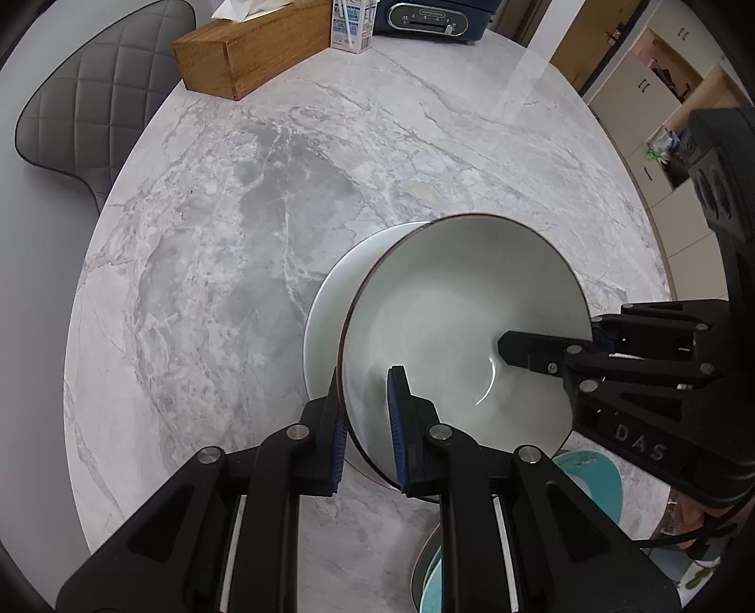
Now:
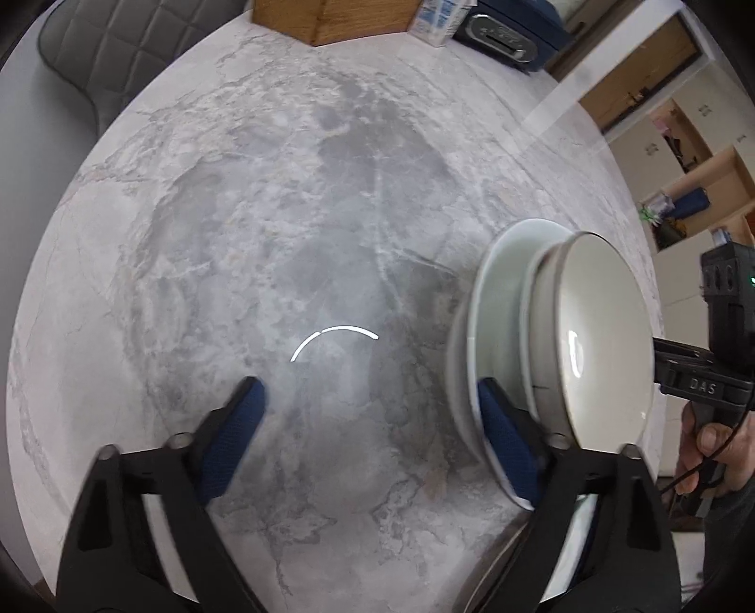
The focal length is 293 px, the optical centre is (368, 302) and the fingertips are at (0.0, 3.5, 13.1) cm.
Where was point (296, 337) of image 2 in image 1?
[234, 354]
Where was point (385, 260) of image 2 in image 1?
[293, 284]
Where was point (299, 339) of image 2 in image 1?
[236, 354]
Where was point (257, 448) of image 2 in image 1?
[219, 432]
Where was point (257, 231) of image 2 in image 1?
[203, 284]
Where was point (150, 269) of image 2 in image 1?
[143, 324]
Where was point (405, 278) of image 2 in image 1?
[310, 296]
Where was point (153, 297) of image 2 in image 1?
[148, 341]
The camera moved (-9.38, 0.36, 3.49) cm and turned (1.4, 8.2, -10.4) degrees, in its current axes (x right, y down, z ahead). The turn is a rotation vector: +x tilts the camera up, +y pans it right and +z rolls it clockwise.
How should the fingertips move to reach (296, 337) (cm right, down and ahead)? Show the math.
Same point in image 1: (234, 354)
Lens distortion: too large to triangulate
Depth ~ 14.3 cm
Right of the camera = (x - centre x) * depth / focal length = (296 - 368) * 14.3 / 293 = -3.5 cm
Down from the camera = (y - centre y) * depth / focal length = (337 - 302) * 14.3 / 293 = 1.7 cm
From the fingertips = (right, down, depth) - fingertips = (-3.5, 1.7, 14.3) - (0.0, 3.5, 13.1) = (-3.5, -1.8, 1.2) cm
Between the fingers? no
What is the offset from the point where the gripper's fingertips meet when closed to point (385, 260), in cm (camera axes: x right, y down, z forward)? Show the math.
Same point in image 1: (293, 284)
Lens distortion: small
Corrected for the turn = (293, 284) rotated by (-1.4, -8.2, 10.4) degrees = (251, 273)
Shift in x = 251 - 385 = -134 px
Pixels from centre = 251 - 368 = -117 px
Depth = (focal length * move right - pixels from centre * move ahead) / shift = (293 * (-9.38) - (-117) * 3.49) / (-134) = (-2748.34 - (-408.33)) / (-134) = -2340.01 / (-134) = 17.5 cm
Right of the camera = (x - centre x) * depth / focal length = (385 - 368) * 17.5 / 293 = 1.0 cm
Down from the camera = (y - centre y) * depth / focal length = (260 - 302) * 17.5 / 293 = -2.5 cm
From the fingertips = (right, down, depth) - fingertips = (1.0, -2.5, 17.5) - (0.0, 3.5, 13.1) = (1.0, -6.0, 4.4) cm
Between the fingers? no
